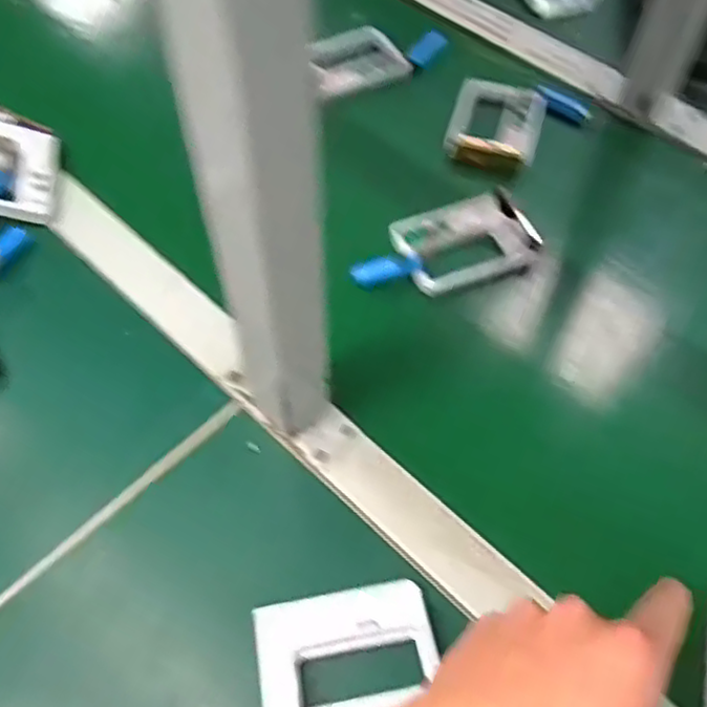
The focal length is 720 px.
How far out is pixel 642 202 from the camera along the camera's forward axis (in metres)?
0.67

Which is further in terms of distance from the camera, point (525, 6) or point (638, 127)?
point (525, 6)

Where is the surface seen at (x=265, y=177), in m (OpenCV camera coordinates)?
(-0.034, -0.068, 0.281)

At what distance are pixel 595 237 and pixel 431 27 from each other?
0.886 feet

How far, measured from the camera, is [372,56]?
690mm

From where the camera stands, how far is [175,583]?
0.45m

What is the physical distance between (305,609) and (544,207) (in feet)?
1.51

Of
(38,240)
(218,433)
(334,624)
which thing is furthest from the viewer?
(38,240)

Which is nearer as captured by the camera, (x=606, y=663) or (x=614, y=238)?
(x=606, y=663)

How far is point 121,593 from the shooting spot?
44.1cm

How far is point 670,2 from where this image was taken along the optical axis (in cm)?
59.4

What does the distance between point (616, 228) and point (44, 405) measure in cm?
52.4

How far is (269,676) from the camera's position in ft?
1.26

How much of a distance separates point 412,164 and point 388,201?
5.0cm

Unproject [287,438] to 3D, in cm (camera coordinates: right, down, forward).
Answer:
(-4.3, 5.6, 47.4)

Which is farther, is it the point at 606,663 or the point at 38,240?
the point at 38,240

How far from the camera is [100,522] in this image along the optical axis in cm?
45.0

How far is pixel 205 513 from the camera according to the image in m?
0.46

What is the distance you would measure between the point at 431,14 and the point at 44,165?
0.41 meters

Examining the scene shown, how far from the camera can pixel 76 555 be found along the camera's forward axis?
17.39 inches

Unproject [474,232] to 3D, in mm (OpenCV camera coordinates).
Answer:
(97, -97, 579)

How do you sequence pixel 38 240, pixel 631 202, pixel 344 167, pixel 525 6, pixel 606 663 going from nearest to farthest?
pixel 606 663
pixel 38 240
pixel 344 167
pixel 631 202
pixel 525 6

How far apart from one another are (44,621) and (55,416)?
5.17 inches
